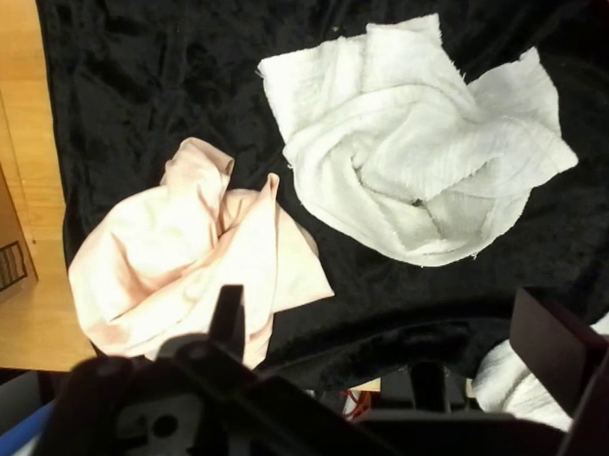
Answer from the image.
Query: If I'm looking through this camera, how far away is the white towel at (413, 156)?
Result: Maybe 35.8 cm.
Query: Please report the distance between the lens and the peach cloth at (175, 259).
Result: Its depth is about 39.5 cm.
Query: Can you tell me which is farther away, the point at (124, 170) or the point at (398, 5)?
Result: The point at (124, 170) is further.
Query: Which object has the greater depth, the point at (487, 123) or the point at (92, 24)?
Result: It would be the point at (92, 24).
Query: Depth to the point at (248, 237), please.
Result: Estimated at 39.2 cm.
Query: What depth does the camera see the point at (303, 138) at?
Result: Roughly 39.1 cm.
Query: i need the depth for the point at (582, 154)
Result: 39.5 cm.
